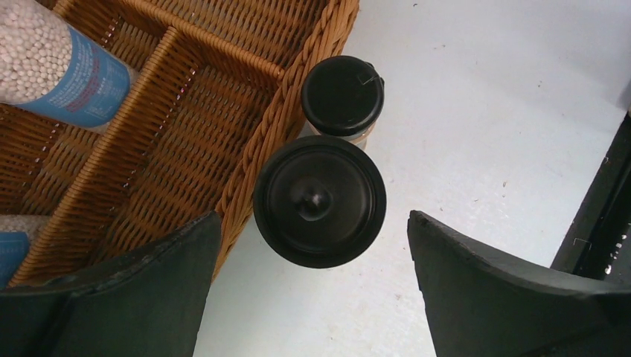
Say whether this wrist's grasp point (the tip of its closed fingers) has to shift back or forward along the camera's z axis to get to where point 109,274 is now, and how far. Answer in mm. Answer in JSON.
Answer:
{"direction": "back", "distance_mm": 73}

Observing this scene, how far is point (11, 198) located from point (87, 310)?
28.5cm

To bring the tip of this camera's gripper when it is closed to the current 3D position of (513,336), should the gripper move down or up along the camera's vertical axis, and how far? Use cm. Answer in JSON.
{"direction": "down", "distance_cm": 1.7}

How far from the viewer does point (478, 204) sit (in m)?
0.245

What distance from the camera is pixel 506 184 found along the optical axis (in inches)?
9.66

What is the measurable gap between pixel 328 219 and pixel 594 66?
0.261 m

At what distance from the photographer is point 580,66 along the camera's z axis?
0.250 meters

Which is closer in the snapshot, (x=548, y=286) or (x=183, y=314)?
(x=548, y=286)

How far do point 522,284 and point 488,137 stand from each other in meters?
0.211

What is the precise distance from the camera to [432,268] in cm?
11.7

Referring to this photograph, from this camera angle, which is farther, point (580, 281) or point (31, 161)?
point (31, 161)

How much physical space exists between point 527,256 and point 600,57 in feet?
0.548

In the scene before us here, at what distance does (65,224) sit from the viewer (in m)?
0.213

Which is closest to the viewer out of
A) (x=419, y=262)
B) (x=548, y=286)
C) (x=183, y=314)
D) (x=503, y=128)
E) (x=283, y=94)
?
(x=548, y=286)

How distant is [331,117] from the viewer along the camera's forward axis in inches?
6.09

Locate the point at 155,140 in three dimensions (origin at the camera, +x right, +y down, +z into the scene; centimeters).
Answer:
(-13.0, -3.2, 25.6)

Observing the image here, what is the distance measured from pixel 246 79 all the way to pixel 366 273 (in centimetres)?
17.7

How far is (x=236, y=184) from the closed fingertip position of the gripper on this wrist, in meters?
0.073

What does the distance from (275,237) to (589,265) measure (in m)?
0.243

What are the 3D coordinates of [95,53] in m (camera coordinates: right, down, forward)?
(-0.139, -0.079, 0.198)

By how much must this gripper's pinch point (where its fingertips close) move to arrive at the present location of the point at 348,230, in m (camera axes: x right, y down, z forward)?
(0.016, 0.005, -0.005)

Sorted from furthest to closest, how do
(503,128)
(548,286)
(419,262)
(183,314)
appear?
(503,128)
(419,262)
(183,314)
(548,286)

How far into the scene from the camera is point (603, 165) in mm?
242

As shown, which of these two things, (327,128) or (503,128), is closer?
(327,128)

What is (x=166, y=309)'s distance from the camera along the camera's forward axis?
9.4 centimetres

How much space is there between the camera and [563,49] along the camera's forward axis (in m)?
0.252

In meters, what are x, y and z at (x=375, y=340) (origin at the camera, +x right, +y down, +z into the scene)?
(0.044, 0.122, 0.241)
